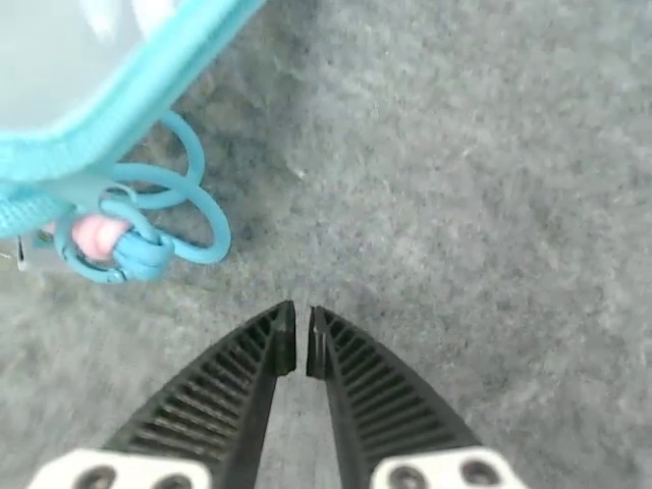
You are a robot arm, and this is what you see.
Prompt: Checking: how far is pixel [514, 230] from my camera right now (cm)?
Response: Its depth is about 19.0 cm.

Prompt: How far is pixel [483, 251] from where the picture was taken (cm)?
Response: It's about 18.7 cm away.

Prompt: Looking at this photo, what's the depth of pixel [564, 168] (cm)?
Response: Pixel [564, 168] sits about 19.9 cm away.

Prompt: How far off is pixel [126, 364] from whoever took this picture (cm)?
Response: 16.1 cm or so.

Prompt: What's the as-the-crow-flies distance from pixel [342, 230] to pixel [614, 405] (cm)?
Response: My estimate is 12.7 cm.

Prompt: How distant is pixel [483, 251] from pixel [207, 139] (cm)?
Response: Around 11.9 cm.

